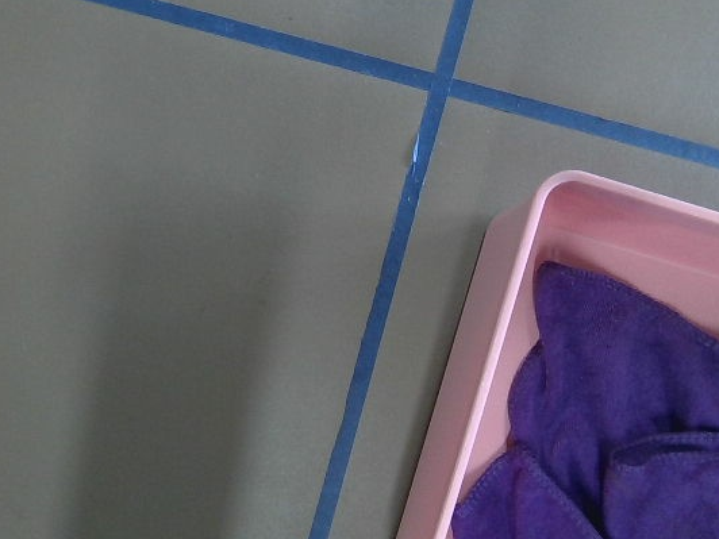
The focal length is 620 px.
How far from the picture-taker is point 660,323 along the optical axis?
0.343 meters

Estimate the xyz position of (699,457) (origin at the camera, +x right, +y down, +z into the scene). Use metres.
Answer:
(0.175, 0.097, 0.332)

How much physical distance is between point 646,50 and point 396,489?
27.7 cm

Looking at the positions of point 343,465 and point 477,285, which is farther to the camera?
point 343,465

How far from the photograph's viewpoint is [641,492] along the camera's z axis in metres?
0.327

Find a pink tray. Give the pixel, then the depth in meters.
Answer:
[462,395], 0.278 meters

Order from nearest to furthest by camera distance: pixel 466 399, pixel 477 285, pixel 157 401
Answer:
pixel 466 399, pixel 477 285, pixel 157 401

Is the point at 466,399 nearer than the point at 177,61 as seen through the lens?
Yes

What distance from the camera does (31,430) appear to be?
33.7 centimetres

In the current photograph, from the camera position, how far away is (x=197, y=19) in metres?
0.333

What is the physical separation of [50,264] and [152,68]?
0.120 meters

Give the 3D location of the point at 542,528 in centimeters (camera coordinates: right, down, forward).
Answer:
(9.5, 13.5, 33.2)

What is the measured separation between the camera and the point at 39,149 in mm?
332

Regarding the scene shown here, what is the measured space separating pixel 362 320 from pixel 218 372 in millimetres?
84

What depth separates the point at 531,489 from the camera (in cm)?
32.9

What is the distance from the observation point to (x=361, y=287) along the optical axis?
34.3 cm

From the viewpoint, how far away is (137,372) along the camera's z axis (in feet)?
1.113

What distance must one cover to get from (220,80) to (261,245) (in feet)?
0.303
